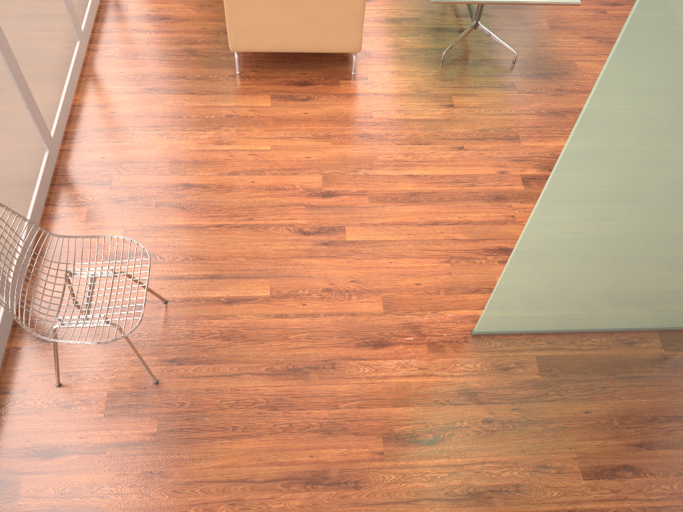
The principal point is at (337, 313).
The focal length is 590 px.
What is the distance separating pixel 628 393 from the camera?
285cm

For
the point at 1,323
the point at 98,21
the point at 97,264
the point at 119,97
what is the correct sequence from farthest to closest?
the point at 98,21
the point at 119,97
the point at 97,264
the point at 1,323

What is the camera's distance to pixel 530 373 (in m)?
2.88

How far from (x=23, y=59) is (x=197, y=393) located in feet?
6.51

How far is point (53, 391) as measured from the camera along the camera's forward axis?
8.88 ft

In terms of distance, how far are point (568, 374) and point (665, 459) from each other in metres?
0.55

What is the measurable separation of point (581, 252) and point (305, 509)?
1572mm

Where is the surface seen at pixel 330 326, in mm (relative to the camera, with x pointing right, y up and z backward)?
(-34, -66, -2966)

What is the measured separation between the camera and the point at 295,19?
3658 millimetres

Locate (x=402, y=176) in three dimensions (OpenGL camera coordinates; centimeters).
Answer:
(39, 82, -354)

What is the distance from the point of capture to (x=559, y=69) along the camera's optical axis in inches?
164

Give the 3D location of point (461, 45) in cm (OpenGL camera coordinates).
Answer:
(91, 195, -427)

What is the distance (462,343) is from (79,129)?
8.65ft

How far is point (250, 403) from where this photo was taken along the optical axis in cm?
273

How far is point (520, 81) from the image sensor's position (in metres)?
4.08

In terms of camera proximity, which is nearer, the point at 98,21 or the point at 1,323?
the point at 1,323

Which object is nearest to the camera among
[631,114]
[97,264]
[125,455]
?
[631,114]

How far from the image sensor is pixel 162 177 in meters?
3.44

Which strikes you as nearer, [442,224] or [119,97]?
[442,224]

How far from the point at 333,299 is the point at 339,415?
0.64 m

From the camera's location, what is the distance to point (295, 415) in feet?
8.88

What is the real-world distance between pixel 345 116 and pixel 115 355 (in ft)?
6.87

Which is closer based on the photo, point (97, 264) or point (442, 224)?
point (97, 264)
